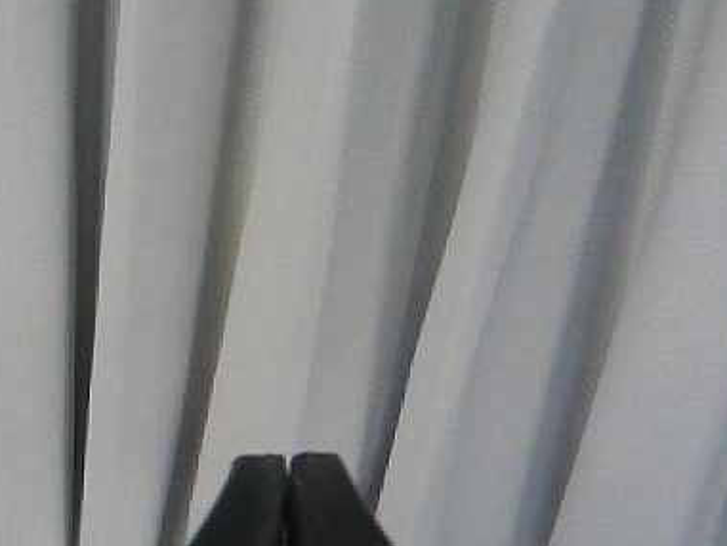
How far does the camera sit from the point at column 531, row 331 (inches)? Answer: 23.5 inches
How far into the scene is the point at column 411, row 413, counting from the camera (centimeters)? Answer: 61.0 centimeters
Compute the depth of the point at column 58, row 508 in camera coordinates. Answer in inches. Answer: 26.9 inches
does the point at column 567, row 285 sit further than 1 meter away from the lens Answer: no
